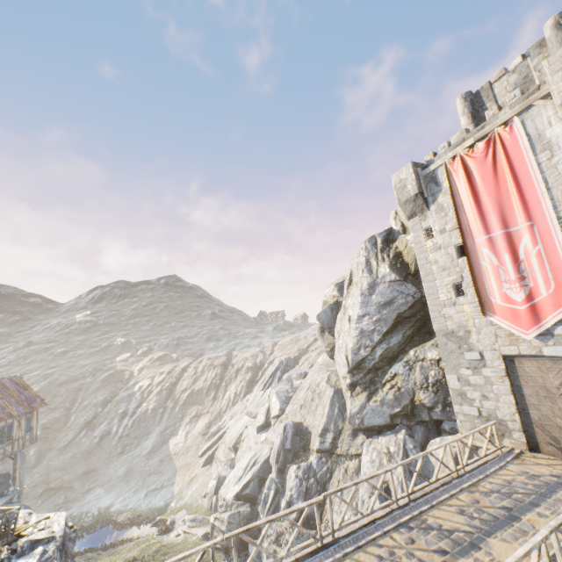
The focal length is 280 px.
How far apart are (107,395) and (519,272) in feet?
206

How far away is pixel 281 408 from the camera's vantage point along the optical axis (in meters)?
30.7

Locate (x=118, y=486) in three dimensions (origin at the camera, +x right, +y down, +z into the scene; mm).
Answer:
(-19782, 24901, 34125)

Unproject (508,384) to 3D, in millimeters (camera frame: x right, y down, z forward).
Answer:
(9953, 4507, 12273)

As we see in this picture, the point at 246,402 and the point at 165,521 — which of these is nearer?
the point at 165,521

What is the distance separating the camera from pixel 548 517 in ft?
26.5

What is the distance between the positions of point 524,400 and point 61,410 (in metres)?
62.3

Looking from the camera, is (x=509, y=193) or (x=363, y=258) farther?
(x=363, y=258)

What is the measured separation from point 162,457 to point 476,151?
153 ft

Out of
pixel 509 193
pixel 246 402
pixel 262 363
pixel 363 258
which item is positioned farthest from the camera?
pixel 262 363

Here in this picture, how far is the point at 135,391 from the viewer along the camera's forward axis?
53.8m

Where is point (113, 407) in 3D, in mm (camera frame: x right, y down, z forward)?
(-29152, 21959, 48969)

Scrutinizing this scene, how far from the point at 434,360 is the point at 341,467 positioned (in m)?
11.0

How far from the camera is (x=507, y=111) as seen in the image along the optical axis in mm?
11906

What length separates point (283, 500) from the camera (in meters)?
21.9

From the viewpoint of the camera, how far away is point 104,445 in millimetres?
41000

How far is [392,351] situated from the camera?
62.2 ft

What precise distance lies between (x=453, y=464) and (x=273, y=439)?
20742 mm

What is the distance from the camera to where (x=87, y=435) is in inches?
1677

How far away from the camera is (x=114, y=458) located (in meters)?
38.8

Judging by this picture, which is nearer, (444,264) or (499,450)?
(499,450)

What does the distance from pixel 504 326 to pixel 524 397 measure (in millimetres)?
3064

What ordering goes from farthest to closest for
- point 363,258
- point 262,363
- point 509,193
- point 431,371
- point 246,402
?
point 262,363
point 246,402
point 363,258
point 431,371
point 509,193
